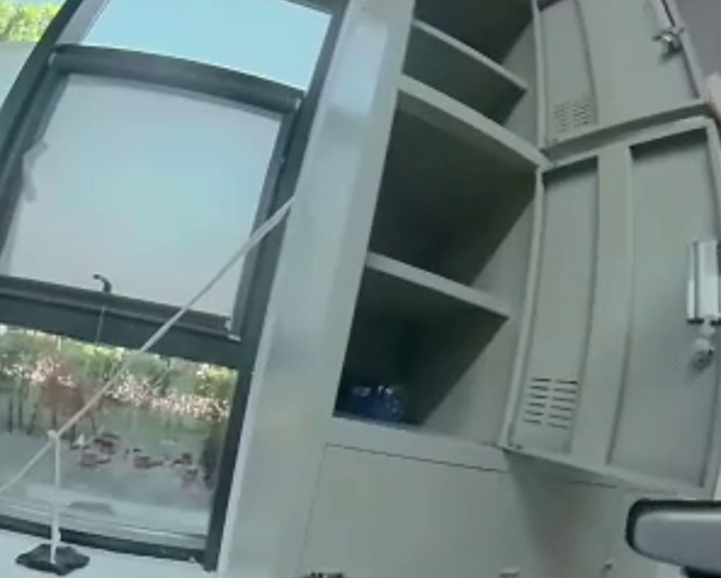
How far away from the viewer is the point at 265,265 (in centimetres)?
107.3

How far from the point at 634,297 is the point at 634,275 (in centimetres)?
2.7

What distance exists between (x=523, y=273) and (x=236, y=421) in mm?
807

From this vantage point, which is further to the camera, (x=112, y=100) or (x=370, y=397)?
(x=112, y=100)

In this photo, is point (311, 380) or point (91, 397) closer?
point (311, 380)

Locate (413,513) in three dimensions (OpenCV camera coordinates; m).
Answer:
(0.069, 0.258, 0.375)

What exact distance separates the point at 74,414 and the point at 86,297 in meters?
0.337

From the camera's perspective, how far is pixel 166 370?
95.0cm

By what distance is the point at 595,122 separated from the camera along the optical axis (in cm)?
50.8

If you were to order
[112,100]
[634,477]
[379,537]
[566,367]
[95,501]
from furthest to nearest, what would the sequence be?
[112,100]
[95,501]
[566,367]
[379,537]
[634,477]

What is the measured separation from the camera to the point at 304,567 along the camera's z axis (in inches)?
12.37

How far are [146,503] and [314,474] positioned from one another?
0.870m

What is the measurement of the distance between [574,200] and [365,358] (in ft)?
1.647

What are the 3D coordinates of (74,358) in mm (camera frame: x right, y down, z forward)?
(-809, 148, 864)

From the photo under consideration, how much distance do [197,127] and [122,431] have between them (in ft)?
3.197

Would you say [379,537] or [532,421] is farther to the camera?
[532,421]

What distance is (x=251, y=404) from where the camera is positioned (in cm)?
94.5

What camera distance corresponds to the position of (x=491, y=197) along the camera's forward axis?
2.199 ft

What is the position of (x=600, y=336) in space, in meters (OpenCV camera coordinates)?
(0.283, 0.041, 0.401)

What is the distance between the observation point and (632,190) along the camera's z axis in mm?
435

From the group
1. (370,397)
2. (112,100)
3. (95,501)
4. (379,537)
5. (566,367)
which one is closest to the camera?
(379,537)

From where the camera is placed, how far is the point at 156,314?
0.939m

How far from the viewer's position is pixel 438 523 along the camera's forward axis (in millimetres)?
384
